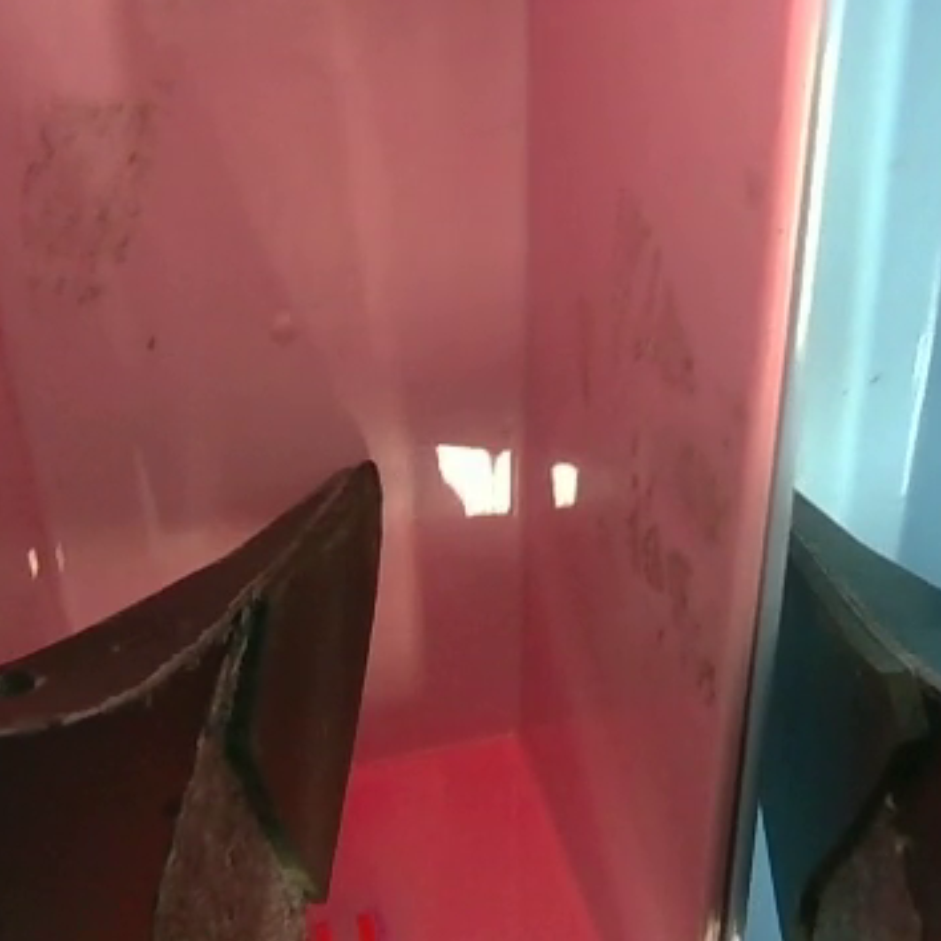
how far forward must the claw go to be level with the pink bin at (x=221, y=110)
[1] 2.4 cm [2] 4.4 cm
1
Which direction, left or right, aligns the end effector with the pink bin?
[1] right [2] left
2
